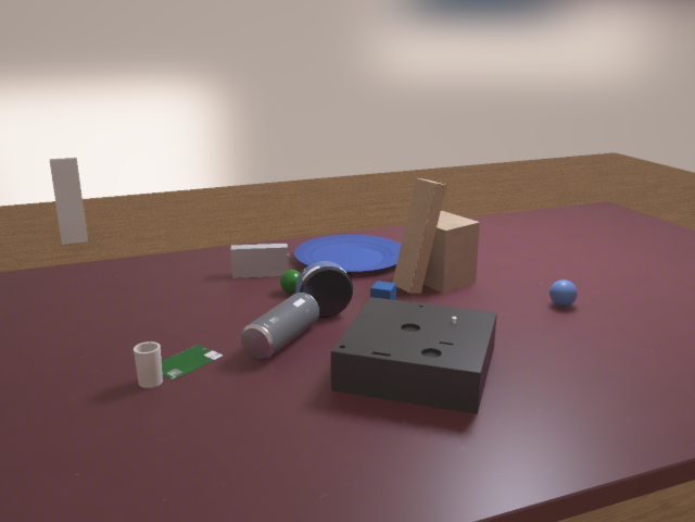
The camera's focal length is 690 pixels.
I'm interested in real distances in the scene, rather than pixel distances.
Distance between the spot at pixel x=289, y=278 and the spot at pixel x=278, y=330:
21.8 centimetres
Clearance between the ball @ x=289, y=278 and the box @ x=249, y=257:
5.9 centimetres
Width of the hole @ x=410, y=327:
2.6 centimetres
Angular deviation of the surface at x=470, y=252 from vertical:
0°
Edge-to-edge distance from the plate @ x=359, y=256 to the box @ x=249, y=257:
2.7 centimetres
